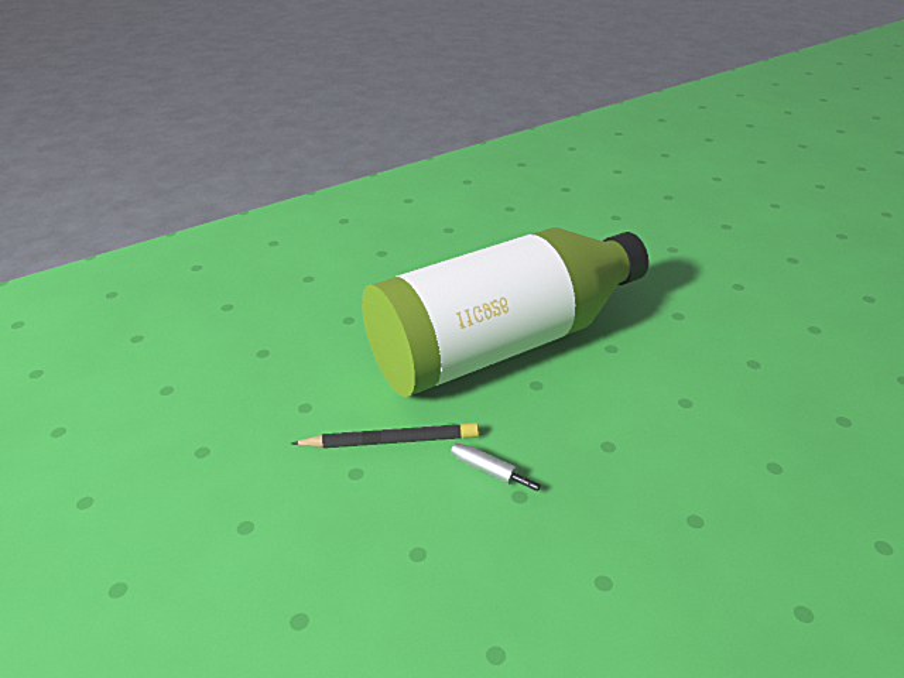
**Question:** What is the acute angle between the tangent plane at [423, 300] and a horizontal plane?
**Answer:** 23 deg.

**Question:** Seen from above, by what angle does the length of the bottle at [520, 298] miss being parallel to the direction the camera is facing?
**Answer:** 60 deg.

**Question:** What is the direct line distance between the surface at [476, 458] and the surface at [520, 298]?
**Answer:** 8.8 cm.

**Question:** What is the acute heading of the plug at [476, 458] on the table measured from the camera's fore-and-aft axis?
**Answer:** 57 deg.

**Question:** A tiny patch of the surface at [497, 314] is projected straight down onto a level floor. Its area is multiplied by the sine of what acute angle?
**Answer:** 30 deg.

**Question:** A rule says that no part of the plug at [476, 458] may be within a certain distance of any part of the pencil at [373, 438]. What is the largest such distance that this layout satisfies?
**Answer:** 0.6 cm.

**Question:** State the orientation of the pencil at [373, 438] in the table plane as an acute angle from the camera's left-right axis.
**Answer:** 5 deg.

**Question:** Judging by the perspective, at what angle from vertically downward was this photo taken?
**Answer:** 52 deg.

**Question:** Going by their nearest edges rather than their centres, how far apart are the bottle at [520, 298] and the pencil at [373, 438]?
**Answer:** 1.8 cm.

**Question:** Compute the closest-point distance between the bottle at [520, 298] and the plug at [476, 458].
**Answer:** 3.5 cm.

